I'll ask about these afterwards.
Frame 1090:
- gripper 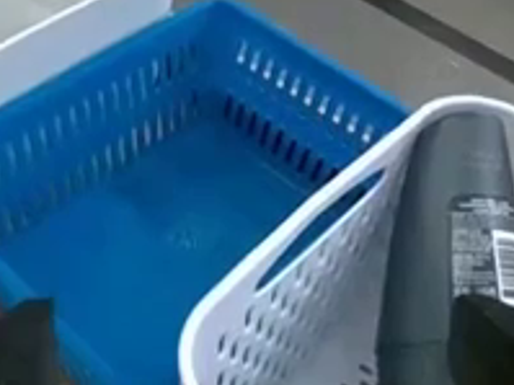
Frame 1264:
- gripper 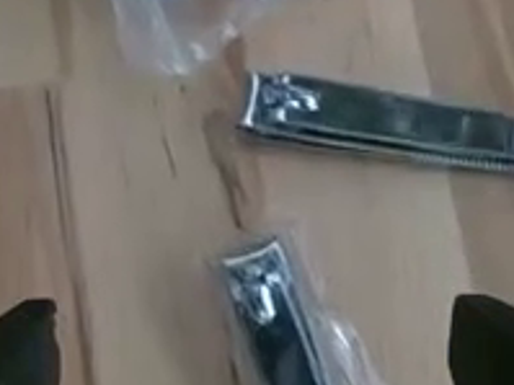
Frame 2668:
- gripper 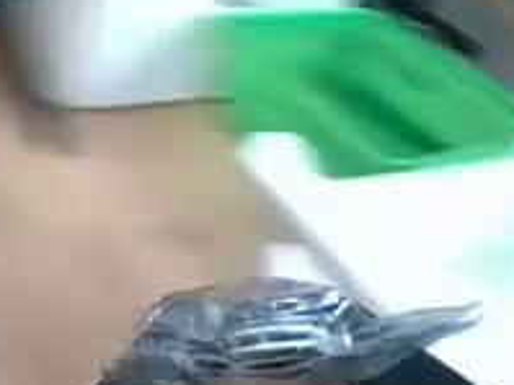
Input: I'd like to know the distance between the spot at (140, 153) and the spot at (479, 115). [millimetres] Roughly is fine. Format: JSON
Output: {"estimate_mm": 175}
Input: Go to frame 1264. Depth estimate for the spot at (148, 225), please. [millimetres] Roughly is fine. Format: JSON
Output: {"estimate_mm": 203}
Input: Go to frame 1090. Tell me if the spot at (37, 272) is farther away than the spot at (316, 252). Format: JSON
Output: {"estimate": true}
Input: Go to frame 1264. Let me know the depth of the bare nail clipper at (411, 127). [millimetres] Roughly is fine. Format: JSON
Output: {"estimate_mm": 199}
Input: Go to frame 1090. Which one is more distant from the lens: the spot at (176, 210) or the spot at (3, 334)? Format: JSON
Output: {"estimate": "spot at (176, 210)"}
